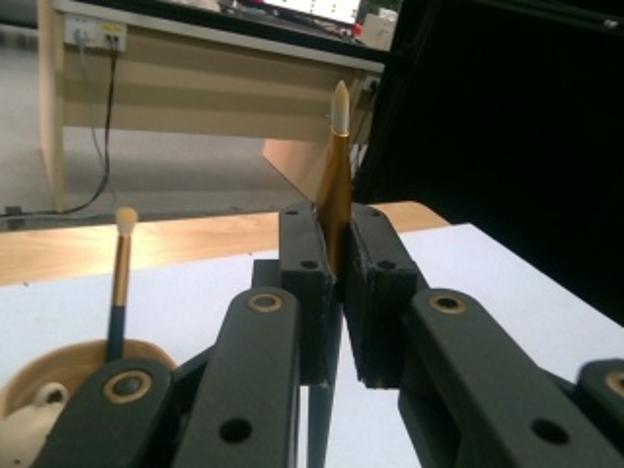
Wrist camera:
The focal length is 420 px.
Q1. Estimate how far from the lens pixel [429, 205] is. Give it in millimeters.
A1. 1513 millimeters

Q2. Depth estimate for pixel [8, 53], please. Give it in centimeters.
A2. 280.2 centimeters

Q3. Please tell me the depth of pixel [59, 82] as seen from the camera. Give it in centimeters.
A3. 128.4 centimeters

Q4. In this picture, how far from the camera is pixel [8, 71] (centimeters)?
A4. 253.3 centimeters

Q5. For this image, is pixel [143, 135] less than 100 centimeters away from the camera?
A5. no

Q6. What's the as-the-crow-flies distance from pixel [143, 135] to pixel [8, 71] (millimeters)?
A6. 1134 millimeters

